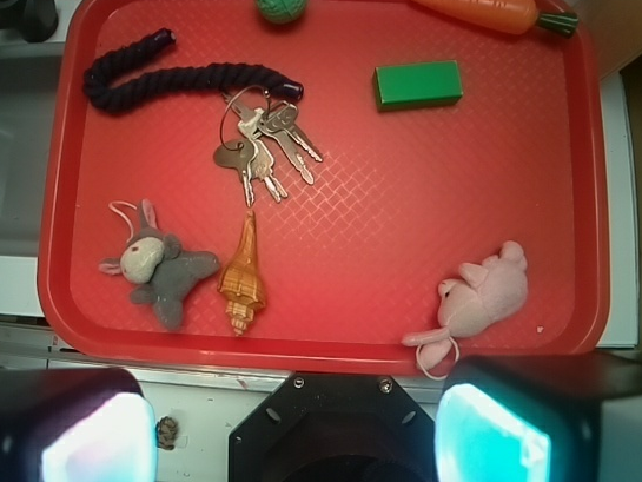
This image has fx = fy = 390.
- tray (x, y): 418,222
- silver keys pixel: 263,152
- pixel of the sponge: no sponge in view
